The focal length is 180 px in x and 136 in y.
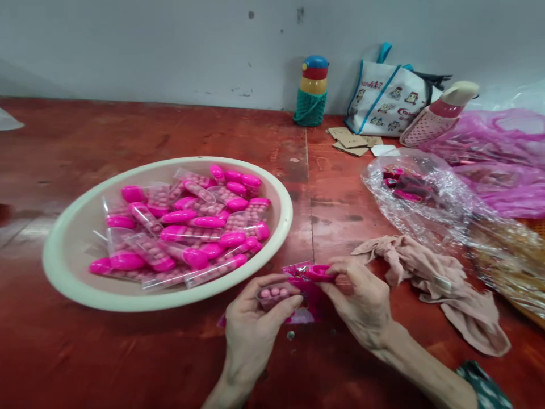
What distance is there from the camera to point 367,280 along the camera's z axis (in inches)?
6.81

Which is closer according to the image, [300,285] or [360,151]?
[300,285]

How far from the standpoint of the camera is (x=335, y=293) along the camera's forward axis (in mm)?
202

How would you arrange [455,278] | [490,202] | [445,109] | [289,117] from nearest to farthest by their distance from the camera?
[455,278] < [490,202] < [445,109] < [289,117]

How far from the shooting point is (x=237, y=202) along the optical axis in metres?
0.322

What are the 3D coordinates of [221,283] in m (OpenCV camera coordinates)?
(-0.053, 0.115, 0.209)

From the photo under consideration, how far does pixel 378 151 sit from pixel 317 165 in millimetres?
209

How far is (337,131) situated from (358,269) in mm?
568

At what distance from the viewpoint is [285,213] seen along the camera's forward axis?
262mm

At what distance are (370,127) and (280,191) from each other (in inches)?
18.82

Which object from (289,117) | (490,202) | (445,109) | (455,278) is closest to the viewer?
(455,278)

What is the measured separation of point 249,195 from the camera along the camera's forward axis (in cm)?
35.7

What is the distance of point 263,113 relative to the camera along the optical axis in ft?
2.127

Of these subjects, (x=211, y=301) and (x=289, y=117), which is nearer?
(x=211, y=301)

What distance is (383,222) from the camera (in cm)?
34.1

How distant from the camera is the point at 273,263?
12.21 inches

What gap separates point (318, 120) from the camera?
1.839 ft

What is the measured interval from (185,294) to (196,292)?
0.011 meters

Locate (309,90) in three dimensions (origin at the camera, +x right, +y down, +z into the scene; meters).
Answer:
(0.105, -0.427, 0.487)

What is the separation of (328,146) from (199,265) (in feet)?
1.639

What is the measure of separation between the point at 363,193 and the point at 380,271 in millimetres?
221

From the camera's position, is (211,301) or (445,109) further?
(445,109)

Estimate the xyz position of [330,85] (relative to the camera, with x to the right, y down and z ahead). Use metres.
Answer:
(0.193, -0.527, 0.562)
